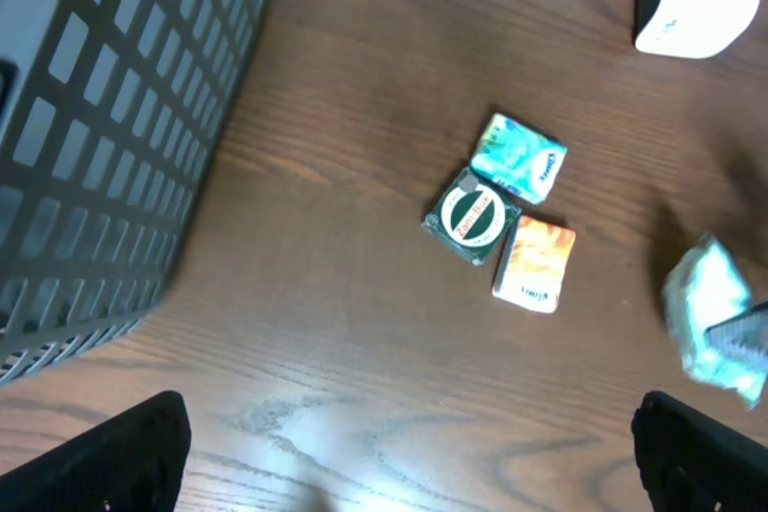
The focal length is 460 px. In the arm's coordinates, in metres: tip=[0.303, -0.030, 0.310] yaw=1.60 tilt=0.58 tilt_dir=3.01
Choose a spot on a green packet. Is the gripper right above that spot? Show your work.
Green packet: at (471, 218)
Spot straight below the gripper: (368, 334)
Error right in the image ≈ 0.086 m
Error up in the image ≈ 0.102 m
Image right, in the arm's axes = (cos(yaw), sin(yaw)) = (cos(1.60), sin(1.60)) = (-0.029, 1.000)
Image up, in the arm's axes = (-sin(yaw), cos(yaw)) = (-1.000, -0.029)
Move = error right · image right + error up · image up = 0.086 · (-0.029, 1.000) + 0.102 · (-1.000, -0.029) = (-0.104, 0.083) m
New position = tip + move = (0.303, -0.030) + (-0.104, 0.083) = (0.199, 0.053) m
Distance to move = √((-0.104)² + 0.083²) = 0.133 m
Lined up (within 0.02 m)? 0.133 ≥ 0.02, so no
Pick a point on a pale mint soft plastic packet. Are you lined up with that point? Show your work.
Pale mint soft plastic packet: at (706, 290)
Spot straight below the gripper: (368, 334)
Error right in the image ≈ 0.250 m
Error up in the image ≈ 0.039 m
Image right, in the arm's axes = (cos(yaw), sin(yaw)) = (cos(1.60), sin(1.60)) = (-0.029, 1.000)
Image up, in the arm's axes = (-sin(yaw), cos(yaw)) = (-1.000, -0.029)
Move = error right · image right + error up · image up = 0.250 · (-0.029, 1.000) + 0.039 · (-1.000, -0.029) = (-0.046, 0.249) m
New position = tip + move = (0.303, -0.030) + (-0.046, 0.249) = (0.257, 0.219) m
Distance to move = √((-0.046)² + 0.249²) = 0.253 m
Lined up (within 0.02 m)? 0.253 ≥ 0.02, so no
